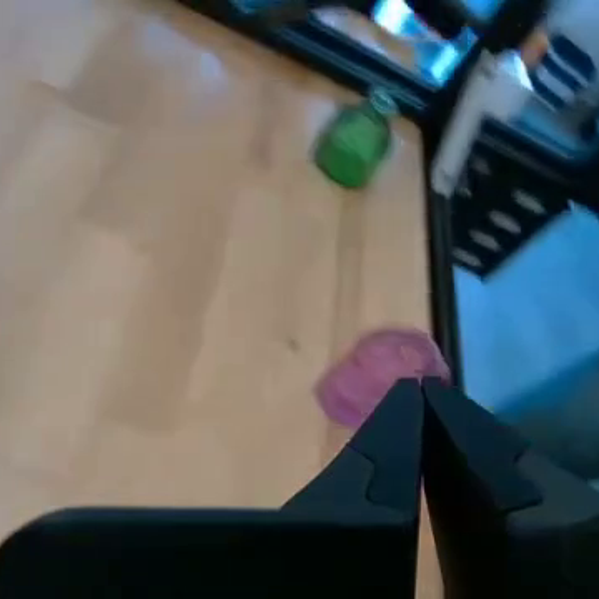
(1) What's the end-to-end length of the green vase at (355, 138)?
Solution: ~9.5 centimeters
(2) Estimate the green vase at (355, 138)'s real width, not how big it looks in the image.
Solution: ~5.8 centimeters
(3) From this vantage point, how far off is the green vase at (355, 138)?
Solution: ~49.0 centimeters
